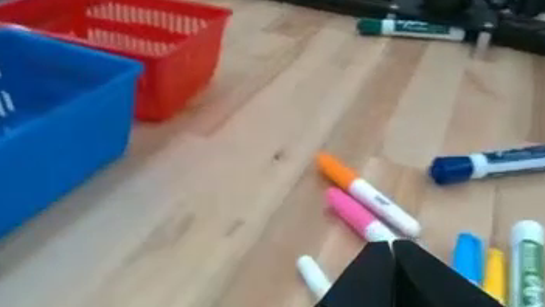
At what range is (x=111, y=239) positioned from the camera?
0.273 meters

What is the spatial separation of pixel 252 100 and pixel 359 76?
4.34 inches

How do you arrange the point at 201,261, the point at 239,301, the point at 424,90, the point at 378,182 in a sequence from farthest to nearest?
the point at 424,90 → the point at 378,182 → the point at 201,261 → the point at 239,301

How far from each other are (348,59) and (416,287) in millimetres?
432

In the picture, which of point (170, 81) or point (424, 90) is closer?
point (170, 81)

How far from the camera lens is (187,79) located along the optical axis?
395mm

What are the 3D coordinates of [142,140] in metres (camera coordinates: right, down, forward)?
(-0.086, -0.008, 0.357)

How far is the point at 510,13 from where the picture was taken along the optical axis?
0.558 m

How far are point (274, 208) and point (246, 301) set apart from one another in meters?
0.072

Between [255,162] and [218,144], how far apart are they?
32 millimetres

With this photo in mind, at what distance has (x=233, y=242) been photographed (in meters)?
0.272

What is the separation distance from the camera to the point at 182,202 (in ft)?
0.984

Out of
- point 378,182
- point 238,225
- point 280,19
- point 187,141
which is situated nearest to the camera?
point 238,225

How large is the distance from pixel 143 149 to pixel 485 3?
0.434 metres

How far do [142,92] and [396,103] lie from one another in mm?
200

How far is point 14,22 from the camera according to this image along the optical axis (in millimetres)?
417

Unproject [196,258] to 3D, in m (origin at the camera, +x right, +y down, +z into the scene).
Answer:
(-0.038, 0.053, 0.261)

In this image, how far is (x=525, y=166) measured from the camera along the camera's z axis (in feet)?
1.066

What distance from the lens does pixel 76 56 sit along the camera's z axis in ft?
1.097

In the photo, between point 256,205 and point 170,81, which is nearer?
point 256,205

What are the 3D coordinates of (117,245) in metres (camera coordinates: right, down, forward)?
(-0.078, 0.048, 0.269)

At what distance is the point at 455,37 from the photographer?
54.9 centimetres

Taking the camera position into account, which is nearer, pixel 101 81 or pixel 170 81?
pixel 101 81
